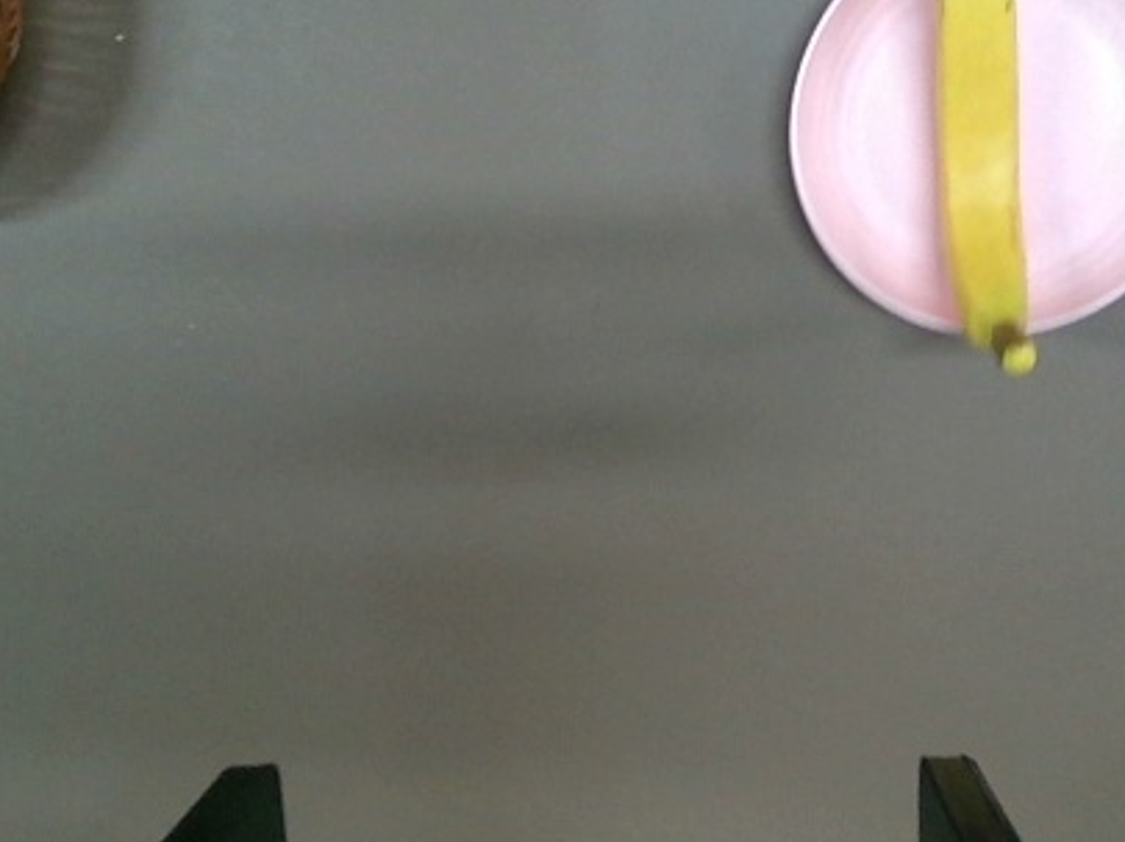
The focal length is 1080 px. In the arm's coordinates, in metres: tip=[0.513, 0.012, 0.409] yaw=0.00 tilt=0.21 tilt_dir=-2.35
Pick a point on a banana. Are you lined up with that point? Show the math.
Banana: at (979, 12)
Going straight down, the gripper lands at: (760, 292)
Gap right in the picture ≈ 0.097 m
Gap up in the picture ≈ 0.134 m
Picture right, in the arm's axes = (cos(yaw), sin(yaw)) = (cos(0.00), sin(0.00)) = (1.000, 0.000)
Picture up, in the arm's axes = (-sin(yaw), cos(yaw)) = (0.000, 1.000)
Move = gap right × picture right + gap up × picture up = 0.097 × (1.000, 0.000) + 0.134 × (0.000, 1.000) = (0.097, 0.134) m
New position = tip + move = (0.513, 0.012) + (0.097, 0.134) = (0.610, 0.146) m
Length of the move = √(0.097² + 0.134²) = 0.165 m
Lined up (within 0.02 m)? 0.165 ≥ 0.02, so no
